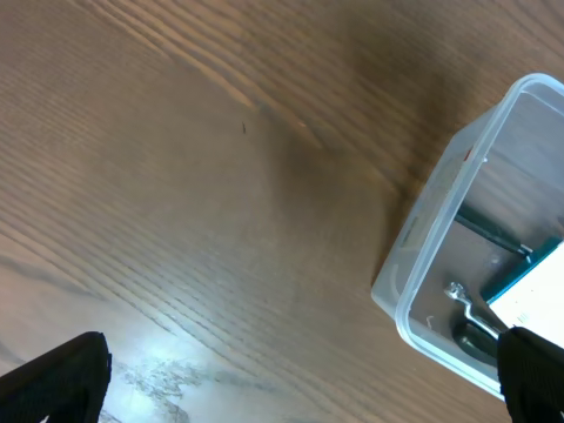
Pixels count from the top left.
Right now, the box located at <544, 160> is 33cm from the gripper tips.
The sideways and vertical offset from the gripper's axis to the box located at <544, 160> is 21cm to the right and 4cm down.
